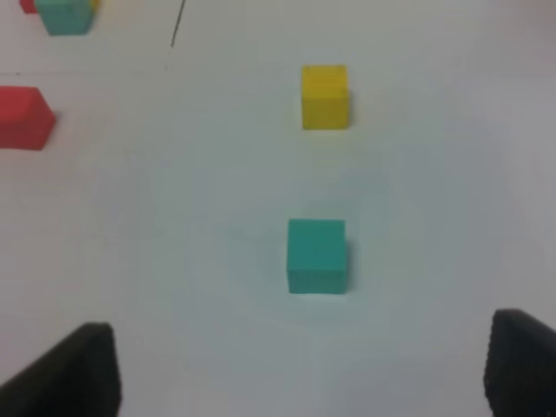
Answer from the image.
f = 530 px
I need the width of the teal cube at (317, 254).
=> 41 mm
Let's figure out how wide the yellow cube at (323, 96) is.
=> 40 mm
